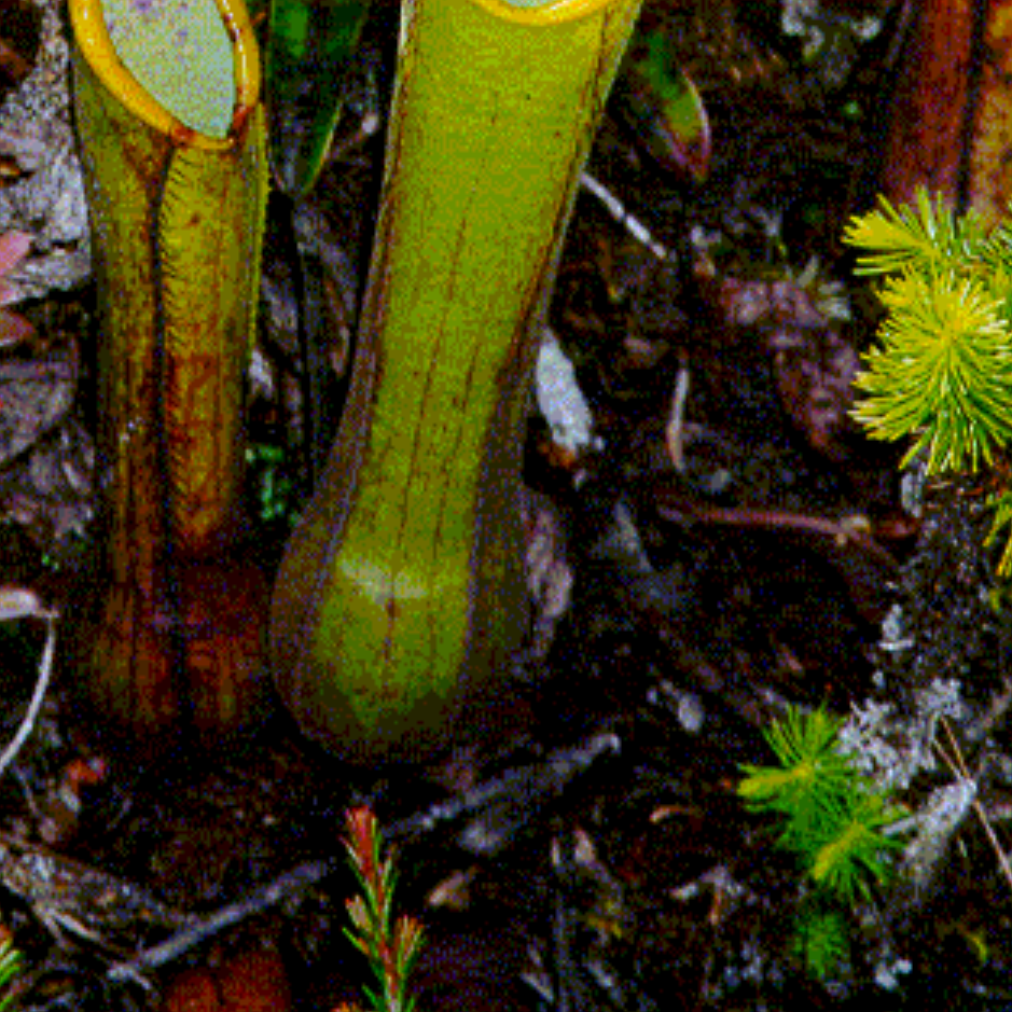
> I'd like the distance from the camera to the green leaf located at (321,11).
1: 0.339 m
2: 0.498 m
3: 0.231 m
1: 0.339 m
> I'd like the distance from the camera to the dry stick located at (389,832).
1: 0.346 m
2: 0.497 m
1: 0.346 m
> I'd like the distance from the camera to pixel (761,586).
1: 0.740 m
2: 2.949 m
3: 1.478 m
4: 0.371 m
4: 0.371 m
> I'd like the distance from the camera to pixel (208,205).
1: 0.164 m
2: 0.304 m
2: 0.304 m
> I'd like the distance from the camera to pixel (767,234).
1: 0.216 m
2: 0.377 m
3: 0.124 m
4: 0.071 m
2: 0.377 m
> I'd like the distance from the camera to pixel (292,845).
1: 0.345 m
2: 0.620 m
1: 0.345 m
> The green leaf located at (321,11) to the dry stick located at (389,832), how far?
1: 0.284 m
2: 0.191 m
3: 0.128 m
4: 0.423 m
3: 0.128 m
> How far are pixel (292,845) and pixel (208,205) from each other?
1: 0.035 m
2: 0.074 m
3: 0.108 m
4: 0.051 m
3: 0.108 m
